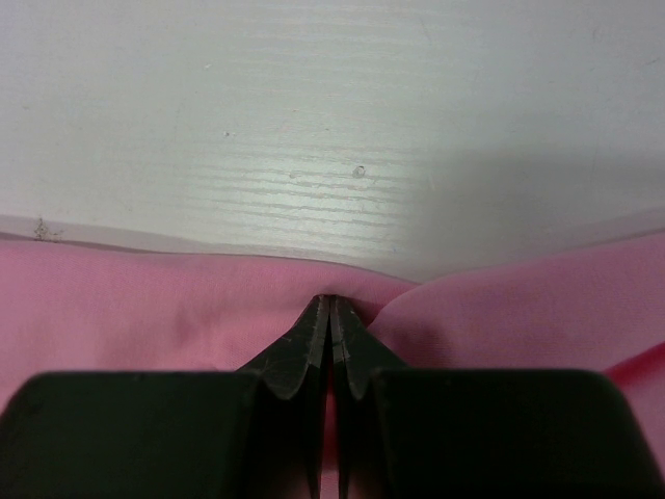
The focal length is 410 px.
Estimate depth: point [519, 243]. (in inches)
5.3 in
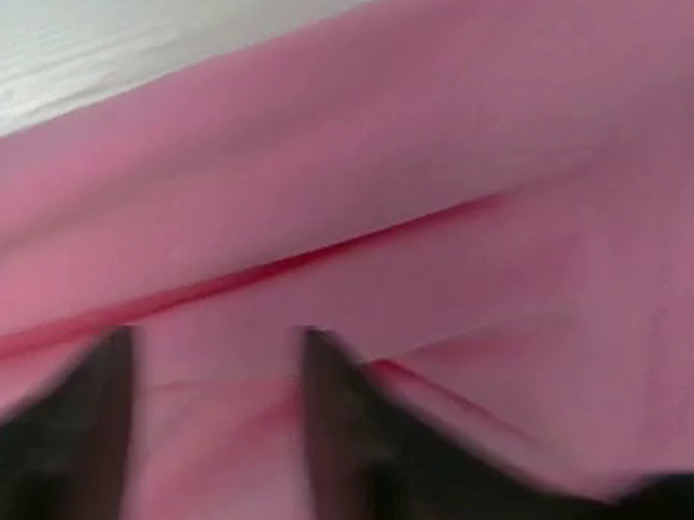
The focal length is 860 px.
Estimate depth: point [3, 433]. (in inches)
3.6 in
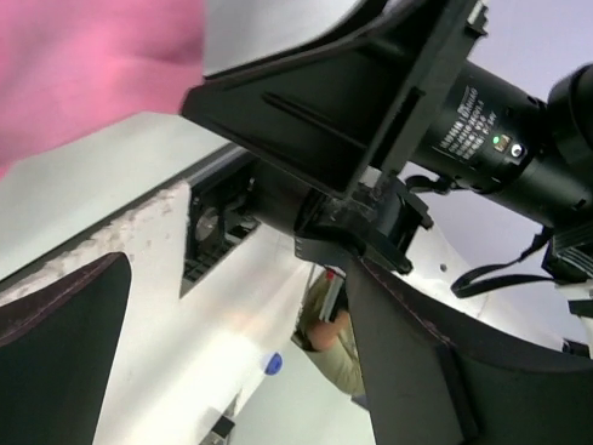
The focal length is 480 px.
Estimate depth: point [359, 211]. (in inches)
14.5 in
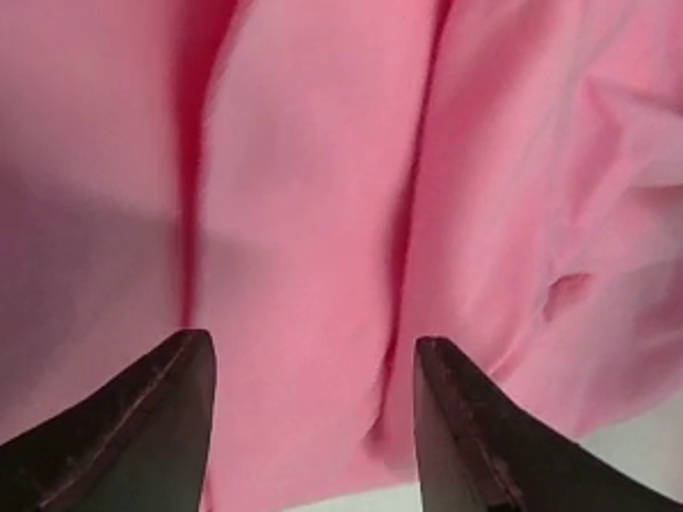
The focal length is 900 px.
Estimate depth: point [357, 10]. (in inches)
6.8 in
